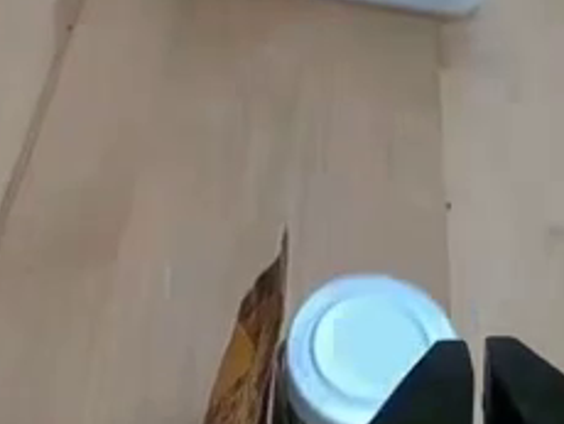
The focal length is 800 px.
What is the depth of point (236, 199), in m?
0.353
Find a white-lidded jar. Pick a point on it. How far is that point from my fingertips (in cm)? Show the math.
Where the fingertips would meet: at (473, 370), depth ≈ 10.9 cm
White-lidded jar: at (369, 327), depth ≈ 20.4 cm
Forward = object depth - fingertip depth = 20.4 - 10.9 = 9.5 cm
Right of the fingertips ≈ -1.8 cm
Down from the fingertips ≈ 0.5 cm
Distance = √(forward² + right² + down²) = √(9.5² + (-1.8)² + 0.5²) = 9.7 cm
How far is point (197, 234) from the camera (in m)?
0.340
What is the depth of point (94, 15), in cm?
40.7
